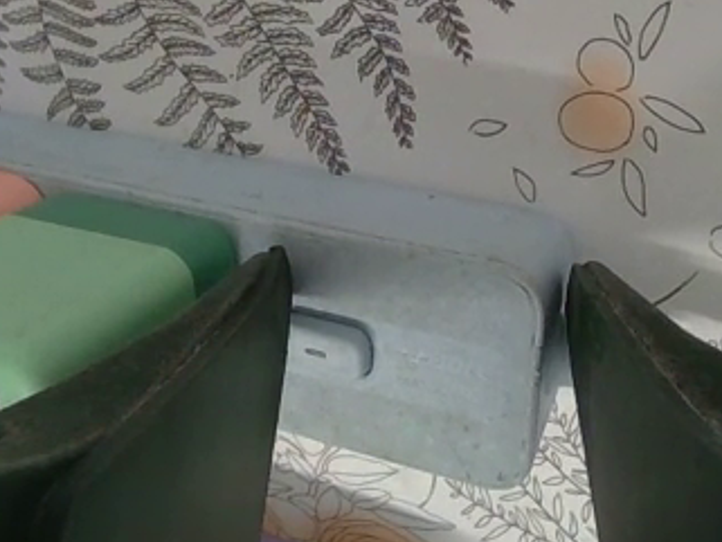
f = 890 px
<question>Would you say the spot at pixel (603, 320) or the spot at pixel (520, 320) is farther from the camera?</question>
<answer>spot at pixel (520, 320)</answer>
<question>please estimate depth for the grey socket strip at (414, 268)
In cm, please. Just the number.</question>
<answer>14.2</answer>
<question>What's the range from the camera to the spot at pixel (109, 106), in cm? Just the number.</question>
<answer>19.2</answer>
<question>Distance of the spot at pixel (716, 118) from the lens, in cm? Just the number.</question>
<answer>13.7</answer>
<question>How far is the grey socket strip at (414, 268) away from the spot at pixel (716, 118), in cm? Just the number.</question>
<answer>5.5</answer>
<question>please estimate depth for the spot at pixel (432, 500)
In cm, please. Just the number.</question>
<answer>20.2</answer>
